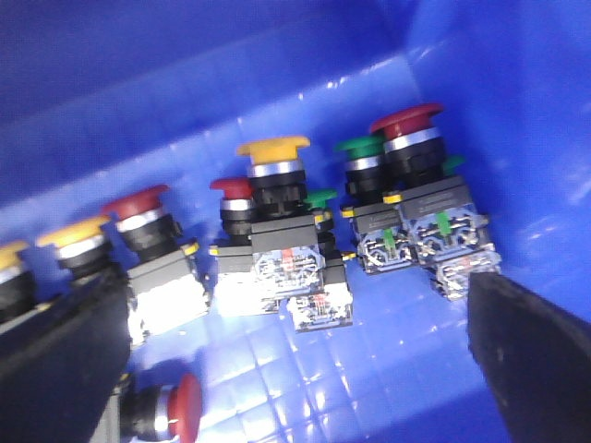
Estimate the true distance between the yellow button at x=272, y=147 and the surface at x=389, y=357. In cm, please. 14.3 centimetres.
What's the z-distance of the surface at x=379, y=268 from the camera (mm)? 240 millimetres.
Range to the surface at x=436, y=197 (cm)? 20.7 centimetres.
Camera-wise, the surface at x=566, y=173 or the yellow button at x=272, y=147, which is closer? The surface at x=566, y=173.
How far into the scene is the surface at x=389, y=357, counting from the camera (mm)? 266 millimetres.
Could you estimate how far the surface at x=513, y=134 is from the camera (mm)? 202 millimetres.
